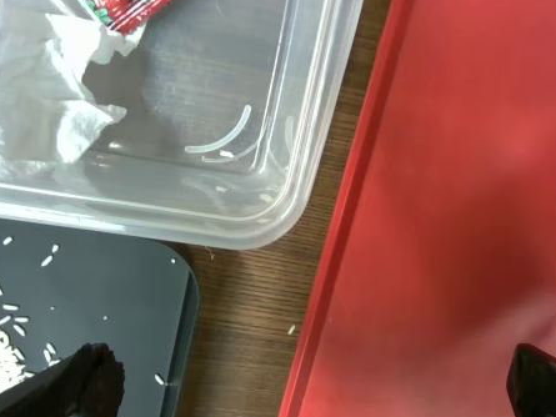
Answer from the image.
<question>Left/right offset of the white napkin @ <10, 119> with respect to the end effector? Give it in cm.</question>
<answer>Left 13.6 cm.</answer>
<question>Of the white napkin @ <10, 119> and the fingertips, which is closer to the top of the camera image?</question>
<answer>The white napkin @ <10, 119>.</answer>
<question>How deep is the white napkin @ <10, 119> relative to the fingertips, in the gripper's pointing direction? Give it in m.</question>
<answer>0.111 m.</answer>
